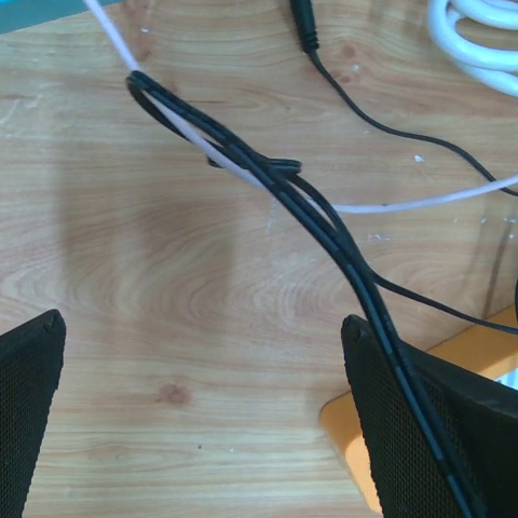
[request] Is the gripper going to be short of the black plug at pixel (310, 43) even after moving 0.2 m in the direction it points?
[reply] no
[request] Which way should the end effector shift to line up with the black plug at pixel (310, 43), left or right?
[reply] right
